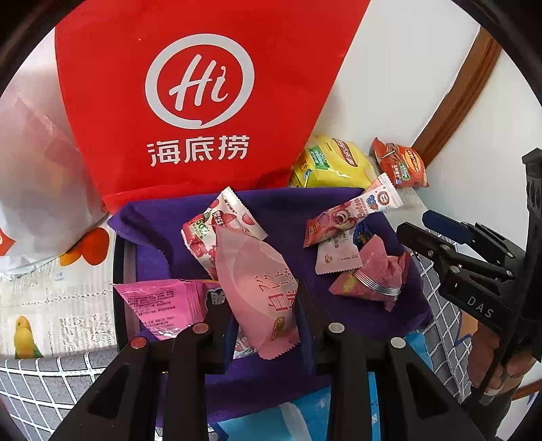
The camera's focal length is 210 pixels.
Camera-wise, the surface at column 203, row 332 or the surface at column 167, row 92, which is closer? surface at column 203, row 332
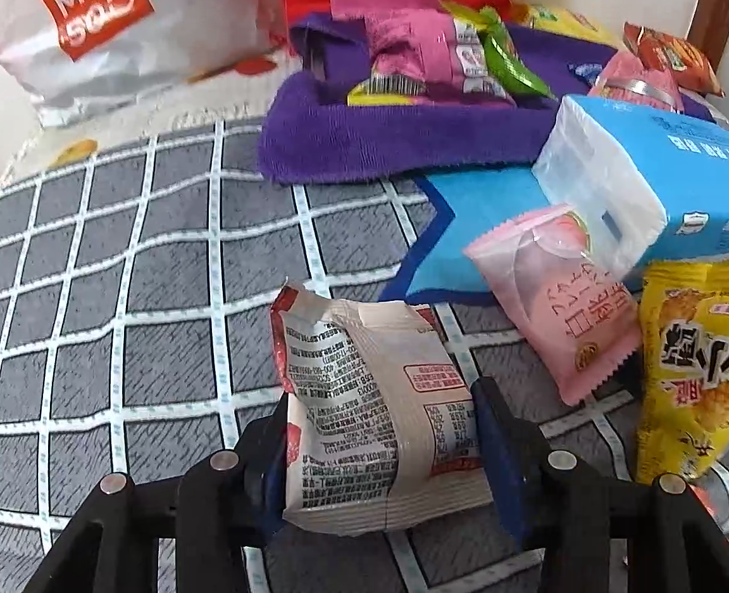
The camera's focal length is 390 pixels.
Camera-wise, the surface at column 662, row 354 or the surface at column 470, row 31, which is closer? surface at column 662, row 354
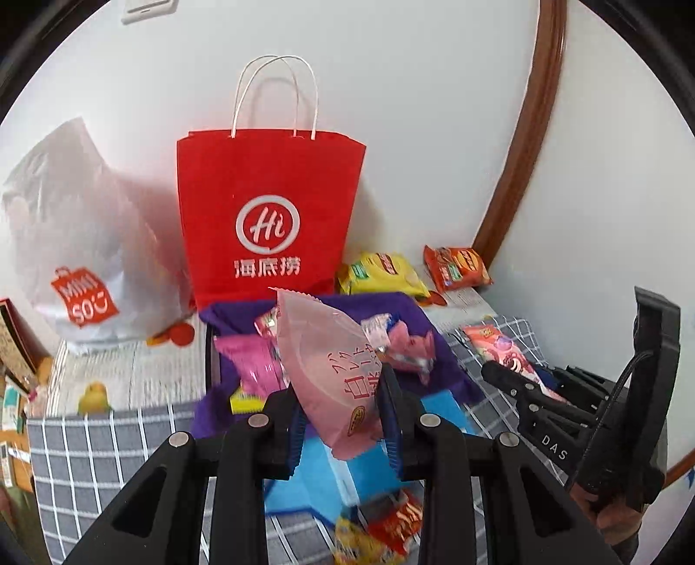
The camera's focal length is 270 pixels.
Camera-wise, the surface at column 482, row 323 or the surface at column 231, row 104, which is closer? surface at column 231, row 104
